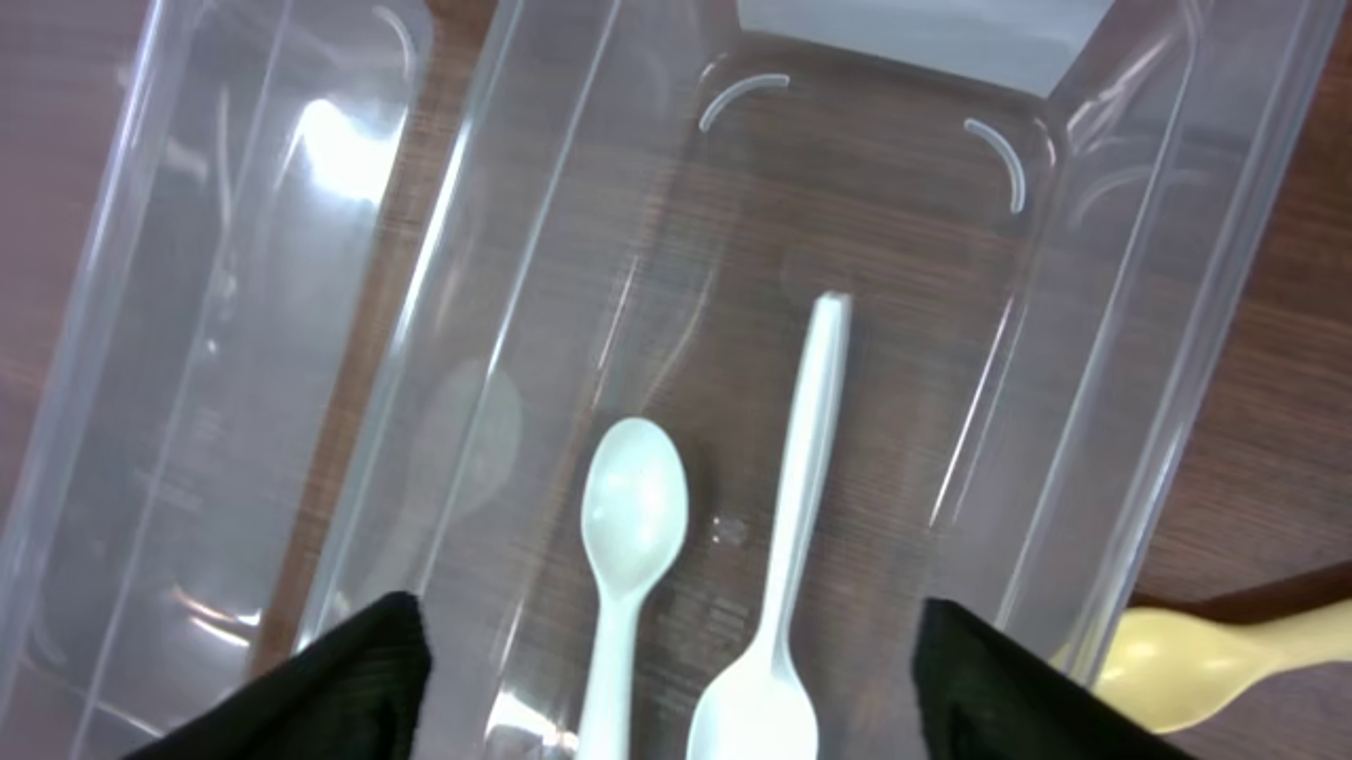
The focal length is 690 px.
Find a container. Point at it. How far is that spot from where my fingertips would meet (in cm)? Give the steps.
Where the fingertips would meet: pixel (668, 629), depth: about 9.5 cm
Container: pixel (706, 169), depth: about 22.4 cm
Forward = object depth - fingertip depth = 22.4 - 9.5 = 12.9 cm
Right of the fingertips: about 1.2 cm
Down from the fingertips: about -10.3 cm
Straight-line distance = sqrt(forward^2 + right^2 + down^2) = sqrt(12.9^2 + 1.2^2 + (-10.3)^2) = 16.6 cm
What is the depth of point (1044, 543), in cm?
19.9
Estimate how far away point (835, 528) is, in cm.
21.1
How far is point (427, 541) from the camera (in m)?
0.239
